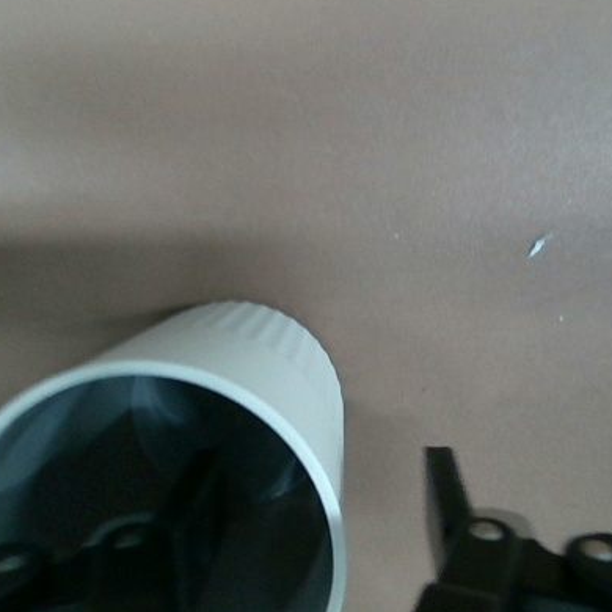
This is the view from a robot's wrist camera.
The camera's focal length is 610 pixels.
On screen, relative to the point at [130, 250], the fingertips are lower.
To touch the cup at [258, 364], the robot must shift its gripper 1 centimetre to the left, 3 centimetres up and 1 centimetre back.
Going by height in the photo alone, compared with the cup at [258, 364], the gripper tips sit lower.
